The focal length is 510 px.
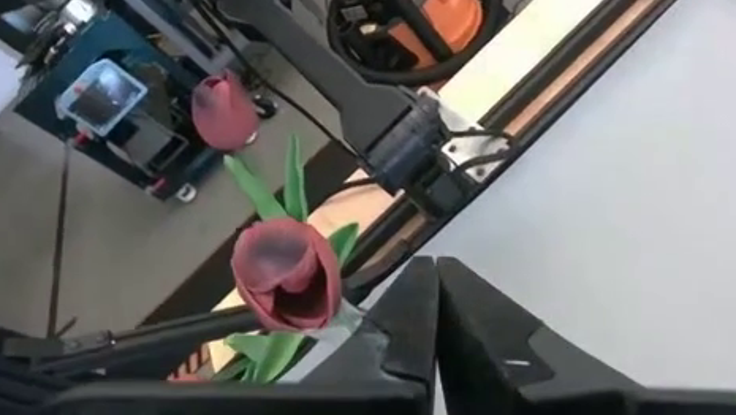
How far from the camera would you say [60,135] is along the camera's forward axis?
2.31m

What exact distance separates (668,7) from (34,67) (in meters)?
2.56

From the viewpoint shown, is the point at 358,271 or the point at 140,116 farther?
the point at 140,116

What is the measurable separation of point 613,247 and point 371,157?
222 millimetres

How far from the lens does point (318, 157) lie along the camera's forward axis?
2.14 meters

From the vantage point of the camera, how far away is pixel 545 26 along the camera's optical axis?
0.61 m

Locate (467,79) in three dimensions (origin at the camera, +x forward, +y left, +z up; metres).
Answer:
(0.650, -0.129, 0.165)

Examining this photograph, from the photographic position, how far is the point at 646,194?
0.43 meters

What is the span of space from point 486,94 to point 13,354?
20.74 inches

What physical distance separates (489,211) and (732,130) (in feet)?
0.72

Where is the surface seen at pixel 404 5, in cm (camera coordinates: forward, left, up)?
(159.6, -11.7, 64.1)

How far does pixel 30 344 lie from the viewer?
42.7 cm

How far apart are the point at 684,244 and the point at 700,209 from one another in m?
0.03

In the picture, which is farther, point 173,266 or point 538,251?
point 173,266

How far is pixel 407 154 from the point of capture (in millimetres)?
460

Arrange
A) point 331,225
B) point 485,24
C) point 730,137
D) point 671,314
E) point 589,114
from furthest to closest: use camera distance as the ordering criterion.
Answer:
point 485,24 > point 331,225 > point 589,114 > point 730,137 > point 671,314

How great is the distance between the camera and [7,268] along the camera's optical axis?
11.645ft

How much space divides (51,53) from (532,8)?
2208mm

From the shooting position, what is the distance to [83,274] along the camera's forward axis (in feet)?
9.62

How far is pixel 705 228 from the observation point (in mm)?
391

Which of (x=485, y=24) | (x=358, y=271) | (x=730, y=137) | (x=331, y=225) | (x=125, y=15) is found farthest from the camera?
(x=125, y=15)

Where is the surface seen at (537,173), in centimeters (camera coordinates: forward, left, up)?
(50.3, -16.9, 3.4)

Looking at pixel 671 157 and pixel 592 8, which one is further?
pixel 592 8
